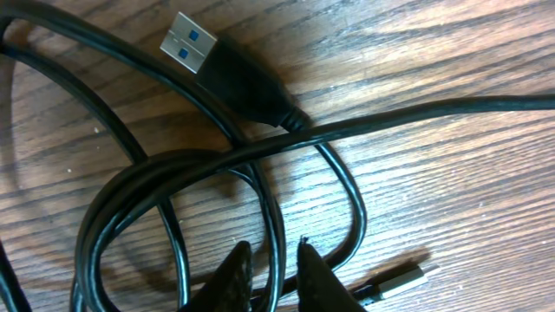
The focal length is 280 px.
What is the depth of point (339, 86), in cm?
9.2
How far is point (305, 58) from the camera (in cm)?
8.8
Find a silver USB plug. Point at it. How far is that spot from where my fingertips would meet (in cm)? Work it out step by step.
Where the fingertips would meet: at (275, 256), depth ~ 9.5 cm
Silver USB plug: at (189, 42), depth ~ 8.3 cm
Ahead = object depth - fingertip depth = 8.3 - 9.5 = -1.2 cm
Right of the fingertips ~ -2.5 cm
Down from the fingertips ~ -6.8 cm
Distance = sqrt(ahead**2 + right**2 + down**2) = sqrt((-1.2)**2 + (-2.5)**2 + (-6.8)**2) = 7.3 cm
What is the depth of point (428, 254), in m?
0.129
